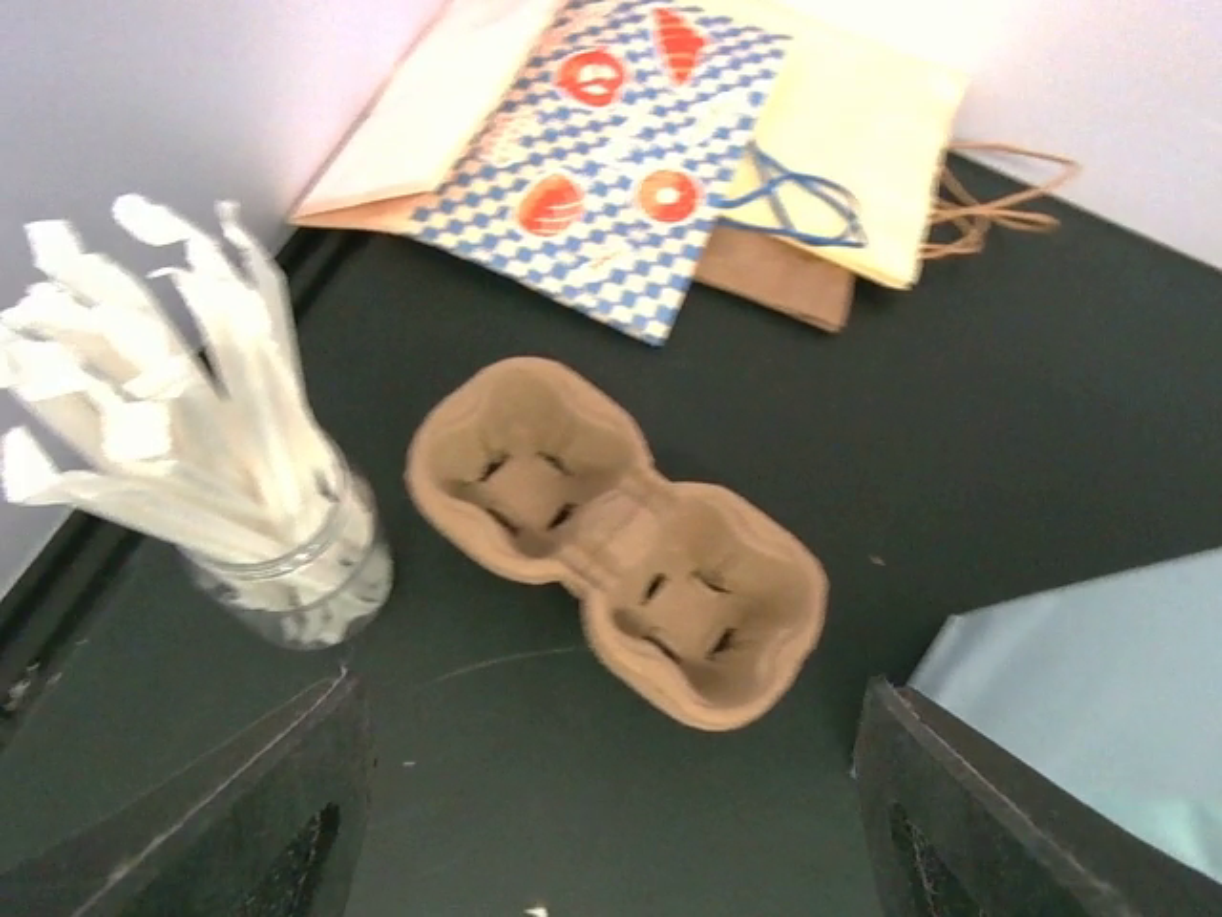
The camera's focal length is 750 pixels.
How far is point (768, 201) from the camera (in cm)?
50.9
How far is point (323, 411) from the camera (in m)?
0.420
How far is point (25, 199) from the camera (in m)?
0.313
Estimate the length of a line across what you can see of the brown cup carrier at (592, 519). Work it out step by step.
Physical size ~ 21.3 cm
Edge pixels: (441, 403), (795, 675)
Apparent size = sqrt((795 - 441)**2 + (675 - 403)**2) = 446 px
